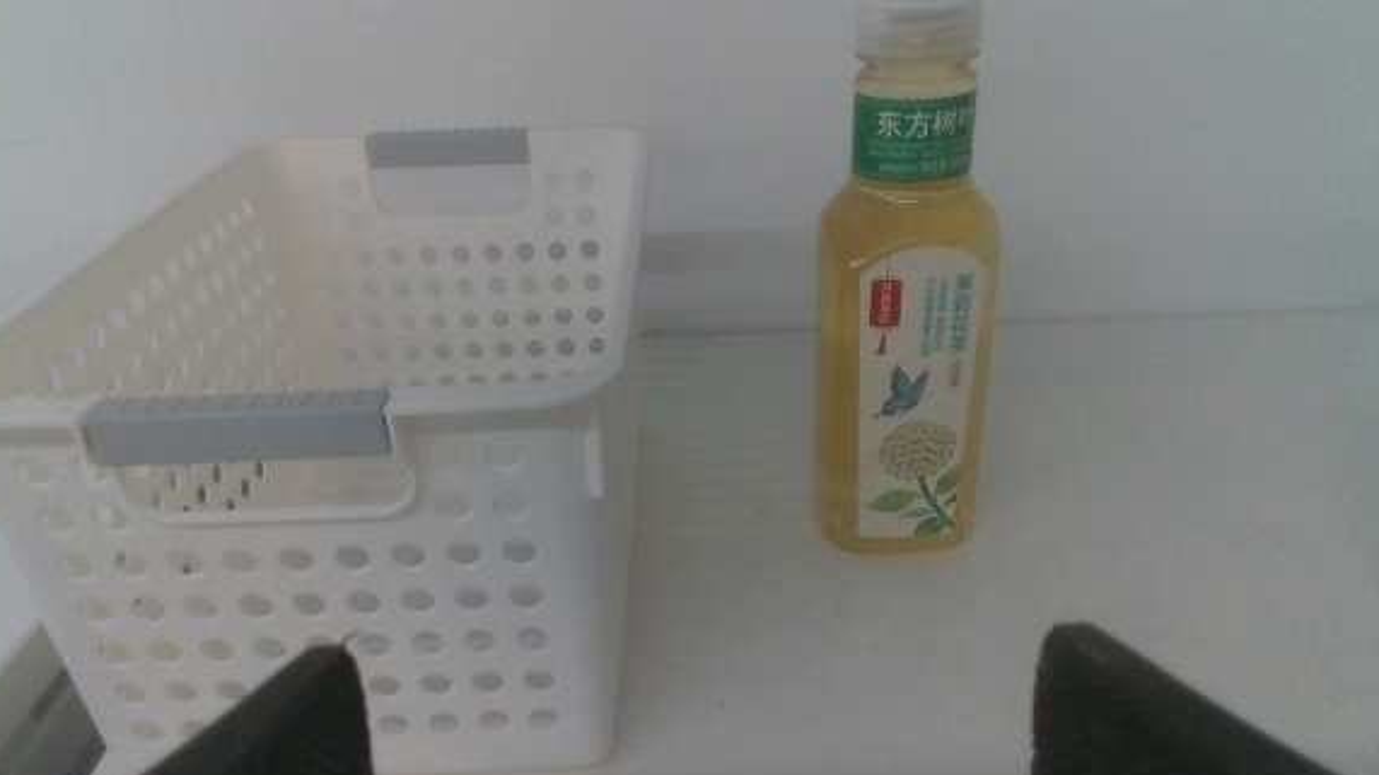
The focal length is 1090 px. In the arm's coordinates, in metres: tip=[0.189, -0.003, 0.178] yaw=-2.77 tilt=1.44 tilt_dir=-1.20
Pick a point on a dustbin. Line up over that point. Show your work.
Dustbin: at (498, 363)
Going straight down, the gripper lands: below the picture
Offset right in the picture ≈ -0.087 m
Offset up in the picture ≈ 0.397 m
Picture right, in the arm's axes = (cos(yaw), sin(yaw)) = (cos(-2.77), sin(-2.77)) = (-0.932, -0.363)
Picture up, in the arm's axes = (-sin(yaw), cos(yaw)) = (0.363, -0.932)
Move = offset right * picture right + offset up * picture up = -0.087 * (-0.932, -0.363) + 0.397 * (0.363, -0.932) = (0.225, -0.338) m
Target = tip + move = (0.189, -0.003) + (0.225, -0.338) = (0.414, -0.341) m
Length of the move = sqrt(0.225^2 + (-0.338)^2) = 0.406 m
Lined up before moving (within 0.02 m)? 0.406 >= 0.02, so no
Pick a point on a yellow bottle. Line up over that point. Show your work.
Yellow bottle: at (914, 288)
Going straight down, the gripper lands: below the picture
Offset right in the picture ≈ 0.081 m
Offset up in the picture ≈ 0.260 m
Picture right, in the arm's axes = (cos(yaw), sin(yaw)) = (cos(-2.77), sin(-2.77)) = (-0.932, -0.363)
Picture up, in the arm's axes = (-sin(yaw), cos(yaw)) = (0.363, -0.932)
Move = offset right * picture right + offset up * picture up = 0.081 * (-0.932, -0.363) + 0.260 * (0.363, -0.932) = (0.019, -0.272) m
Target = tip + move = (0.189, -0.003) + (0.019, -0.272) = (0.208, -0.275) m
Length of the move = sqrt(0.019^2 + (-0.272)^2) = 0.273 m
Lined up before moving (within 0.02 m)? 0.273 >= 0.02, so no
